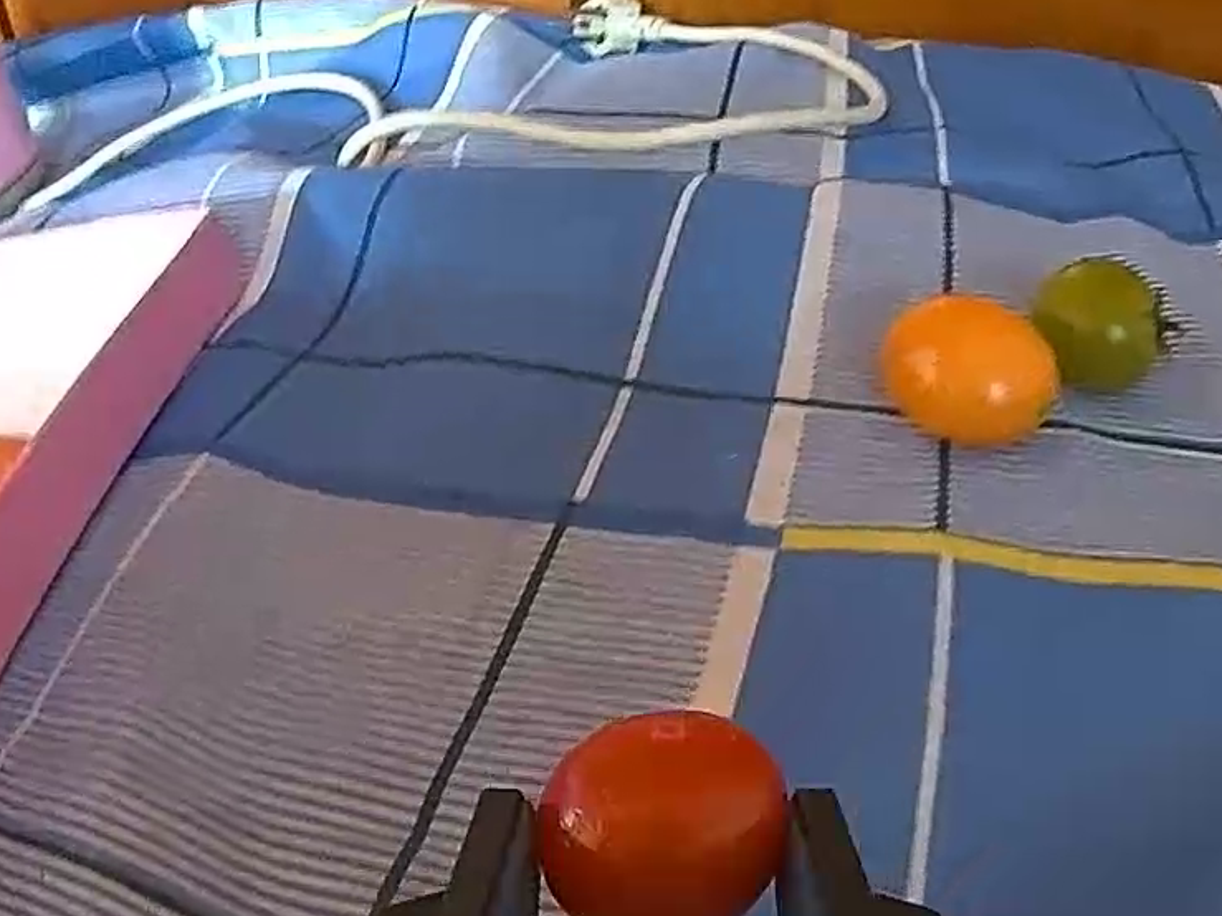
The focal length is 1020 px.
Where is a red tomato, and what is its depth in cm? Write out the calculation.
Location: (662, 820)
Edge pixels: (538, 829), (786, 829)
Span in pixels = 786 - 538 = 248 px
Real span ≈ 2.8 cm
Depth = focal length × real span / span in pixels = 1020 × 2.8 / 248 = 11.5 cm
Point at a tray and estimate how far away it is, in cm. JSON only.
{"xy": [65, 336], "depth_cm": 28.2}
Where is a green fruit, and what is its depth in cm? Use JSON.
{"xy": [1103, 313], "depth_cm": 22.0}
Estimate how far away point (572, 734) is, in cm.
17.3
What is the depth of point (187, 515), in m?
0.223
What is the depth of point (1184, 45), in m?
0.388
